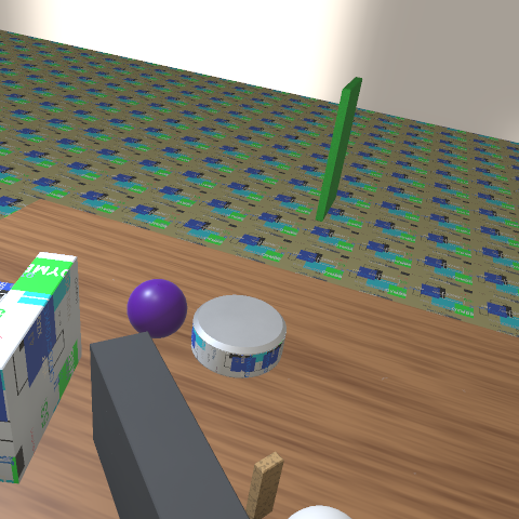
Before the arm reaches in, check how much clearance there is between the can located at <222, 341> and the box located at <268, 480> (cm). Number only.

11.7

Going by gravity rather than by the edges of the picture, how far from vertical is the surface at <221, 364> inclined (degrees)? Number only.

0

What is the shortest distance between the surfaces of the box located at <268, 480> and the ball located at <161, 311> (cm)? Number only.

17.1

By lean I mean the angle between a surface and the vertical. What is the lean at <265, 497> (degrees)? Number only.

0

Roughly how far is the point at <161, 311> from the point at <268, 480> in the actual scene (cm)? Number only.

18.5

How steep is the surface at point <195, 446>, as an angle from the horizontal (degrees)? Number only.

0

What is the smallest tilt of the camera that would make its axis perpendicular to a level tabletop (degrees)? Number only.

60

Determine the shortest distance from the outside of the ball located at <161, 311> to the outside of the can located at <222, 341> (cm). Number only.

0.8

